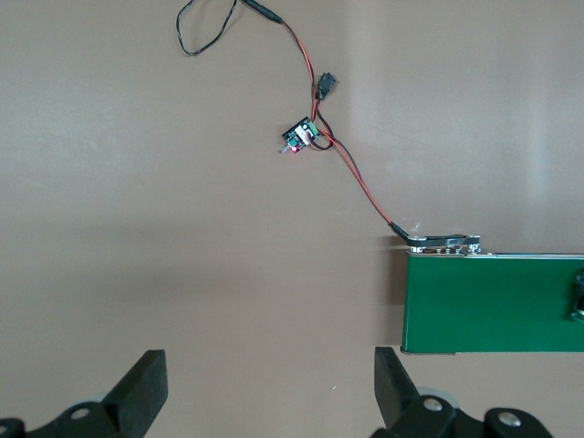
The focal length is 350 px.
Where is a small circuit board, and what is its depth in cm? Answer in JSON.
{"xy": [303, 132], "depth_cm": 53.9}
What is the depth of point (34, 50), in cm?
52.2
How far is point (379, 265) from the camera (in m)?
0.58
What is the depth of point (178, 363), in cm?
59.7
